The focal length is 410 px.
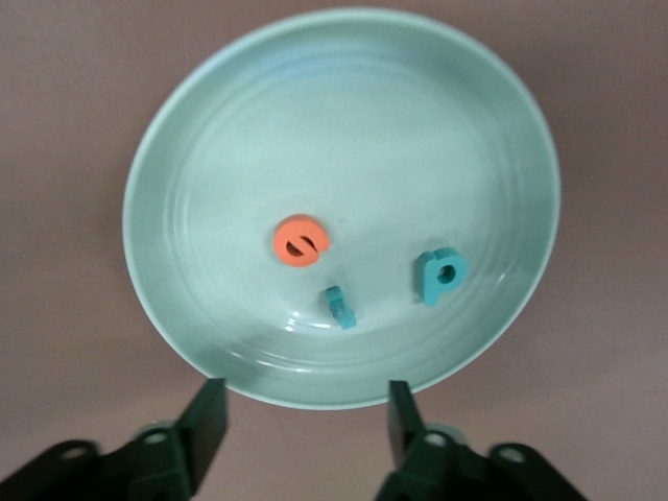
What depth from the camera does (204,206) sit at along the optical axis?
0.185 meters

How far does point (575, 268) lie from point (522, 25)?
0.141 m

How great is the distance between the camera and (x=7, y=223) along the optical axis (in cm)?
18.5

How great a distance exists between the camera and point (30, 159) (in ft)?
0.568

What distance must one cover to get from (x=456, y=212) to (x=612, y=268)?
115 mm

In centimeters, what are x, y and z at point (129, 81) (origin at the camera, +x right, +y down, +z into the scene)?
(-8.5, -7.0, 16.4)

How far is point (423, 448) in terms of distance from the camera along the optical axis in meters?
0.109

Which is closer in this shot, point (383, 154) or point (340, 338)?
point (383, 154)

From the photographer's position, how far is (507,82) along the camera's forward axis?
0.159 metres

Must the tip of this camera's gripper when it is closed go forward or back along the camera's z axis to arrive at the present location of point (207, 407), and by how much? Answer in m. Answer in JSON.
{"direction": "back", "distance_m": 0.031}

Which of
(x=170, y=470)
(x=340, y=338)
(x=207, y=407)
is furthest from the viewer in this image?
(x=340, y=338)

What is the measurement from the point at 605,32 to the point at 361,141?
118mm

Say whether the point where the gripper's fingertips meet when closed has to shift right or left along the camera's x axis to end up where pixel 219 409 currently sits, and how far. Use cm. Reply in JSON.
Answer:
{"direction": "left", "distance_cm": 3.2}

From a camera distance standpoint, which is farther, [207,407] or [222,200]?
[222,200]

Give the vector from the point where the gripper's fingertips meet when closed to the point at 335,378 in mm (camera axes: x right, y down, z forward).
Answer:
(10, 14, 74)

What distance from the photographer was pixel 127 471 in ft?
0.337

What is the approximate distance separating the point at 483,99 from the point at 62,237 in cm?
20.3

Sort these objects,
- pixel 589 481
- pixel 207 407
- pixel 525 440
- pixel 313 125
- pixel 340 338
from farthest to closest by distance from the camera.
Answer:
pixel 589 481
pixel 525 440
pixel 340 338
pixel 313 125
pixel 207 407

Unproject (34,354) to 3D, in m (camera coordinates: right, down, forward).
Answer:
(-0.166, 0.056, 0.220)

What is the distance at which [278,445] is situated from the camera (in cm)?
28.0

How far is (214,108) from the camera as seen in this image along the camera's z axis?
16.3 centimetres

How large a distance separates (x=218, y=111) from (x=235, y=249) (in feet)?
0.219

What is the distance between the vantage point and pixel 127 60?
6.32 inches

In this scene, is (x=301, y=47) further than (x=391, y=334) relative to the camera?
No

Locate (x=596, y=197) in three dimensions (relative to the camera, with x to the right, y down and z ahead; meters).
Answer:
(0.141, -0.030, 0.217)

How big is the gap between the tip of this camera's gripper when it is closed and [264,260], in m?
0.074

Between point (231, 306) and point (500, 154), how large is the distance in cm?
15.3
